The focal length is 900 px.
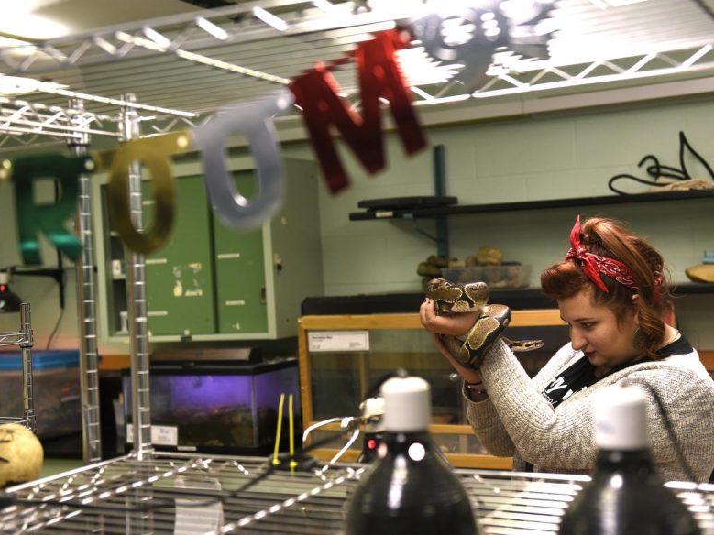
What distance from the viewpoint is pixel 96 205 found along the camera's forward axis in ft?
13.5

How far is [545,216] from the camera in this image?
142 inches

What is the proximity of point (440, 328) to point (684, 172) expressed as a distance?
2112 millimetres

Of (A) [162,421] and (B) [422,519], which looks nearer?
(B) [422,519]

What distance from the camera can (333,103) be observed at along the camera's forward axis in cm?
88

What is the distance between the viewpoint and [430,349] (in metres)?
3.20

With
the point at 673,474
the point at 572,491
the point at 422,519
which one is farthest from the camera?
the point at 673,474

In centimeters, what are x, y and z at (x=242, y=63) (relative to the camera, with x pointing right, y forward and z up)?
(-17, 130, 29)

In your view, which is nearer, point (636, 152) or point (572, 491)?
point (572, 491)

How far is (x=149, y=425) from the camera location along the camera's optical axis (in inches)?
56.7

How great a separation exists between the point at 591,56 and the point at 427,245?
8.74 ft

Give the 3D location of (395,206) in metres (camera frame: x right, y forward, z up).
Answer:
(0.15, 3.49, 0.24)

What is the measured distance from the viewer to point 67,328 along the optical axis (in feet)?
15.5

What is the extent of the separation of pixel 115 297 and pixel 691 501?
11.8ft

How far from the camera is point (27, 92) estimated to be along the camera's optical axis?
1.44 meters

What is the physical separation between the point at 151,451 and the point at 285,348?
2742 millimetres

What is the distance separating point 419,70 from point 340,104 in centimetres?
42

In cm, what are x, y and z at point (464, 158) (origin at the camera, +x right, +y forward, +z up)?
(45, 380, 46)

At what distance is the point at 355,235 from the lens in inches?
159

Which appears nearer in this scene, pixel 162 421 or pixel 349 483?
pixel 349 483

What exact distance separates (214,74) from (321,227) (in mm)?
2834

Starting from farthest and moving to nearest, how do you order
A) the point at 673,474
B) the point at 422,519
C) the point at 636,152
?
the point at 636,152
the point at 673,474
the point at 422,519

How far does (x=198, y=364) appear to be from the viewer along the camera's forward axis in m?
3.59
